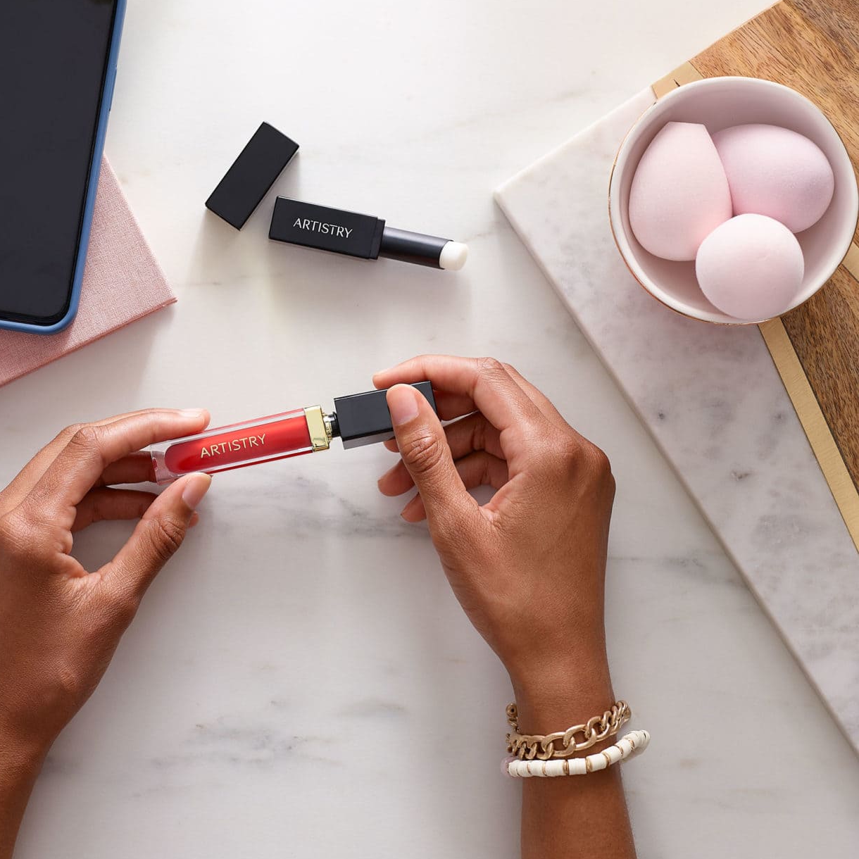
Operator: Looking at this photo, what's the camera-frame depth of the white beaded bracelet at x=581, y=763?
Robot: 489 millimetres
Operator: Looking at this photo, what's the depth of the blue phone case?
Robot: 526 millimetres
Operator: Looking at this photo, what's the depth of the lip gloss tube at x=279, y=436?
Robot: 502 millimetres
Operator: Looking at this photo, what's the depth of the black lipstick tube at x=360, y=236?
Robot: 532 millimetres
